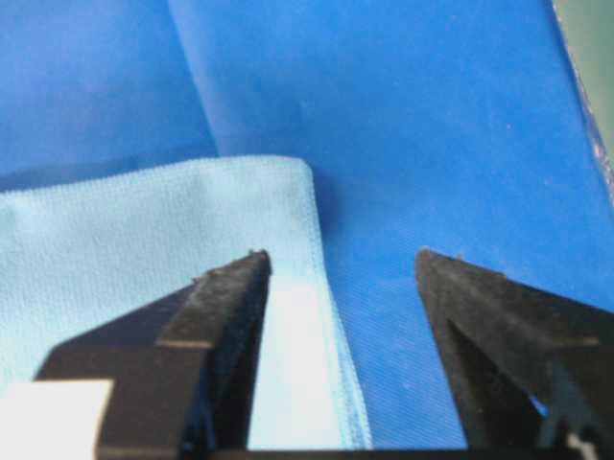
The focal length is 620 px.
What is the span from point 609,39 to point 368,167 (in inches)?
5.94

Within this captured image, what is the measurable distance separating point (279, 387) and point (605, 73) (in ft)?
0.74

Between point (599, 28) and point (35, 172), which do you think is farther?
point (599, 28)

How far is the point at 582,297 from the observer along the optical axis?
28.4 cm

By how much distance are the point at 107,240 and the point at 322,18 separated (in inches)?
5.38

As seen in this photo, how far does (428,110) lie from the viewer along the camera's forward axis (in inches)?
11.25

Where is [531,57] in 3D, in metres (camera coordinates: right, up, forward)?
(0.111, 0.088, 0.303)

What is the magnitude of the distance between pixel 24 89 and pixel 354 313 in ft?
0.53

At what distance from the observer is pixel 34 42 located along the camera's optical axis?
25.1cm

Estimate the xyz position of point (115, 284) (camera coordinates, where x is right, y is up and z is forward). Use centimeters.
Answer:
(-7.1, -1.7, 23.8)

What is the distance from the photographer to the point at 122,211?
243mm

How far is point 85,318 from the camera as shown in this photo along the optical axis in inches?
9.19

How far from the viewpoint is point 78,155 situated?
0.25 meters

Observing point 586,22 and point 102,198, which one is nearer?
point 102,198

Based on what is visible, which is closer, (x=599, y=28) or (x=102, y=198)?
(x=102, y=198)

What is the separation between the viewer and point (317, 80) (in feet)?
0.91

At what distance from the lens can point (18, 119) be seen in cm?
24.6

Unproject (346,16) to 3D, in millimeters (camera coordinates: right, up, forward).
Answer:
(20, 101, 284)

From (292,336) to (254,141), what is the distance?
0.275 ft

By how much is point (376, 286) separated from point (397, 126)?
7.4 centimetres

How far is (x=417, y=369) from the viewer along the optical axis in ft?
0.86
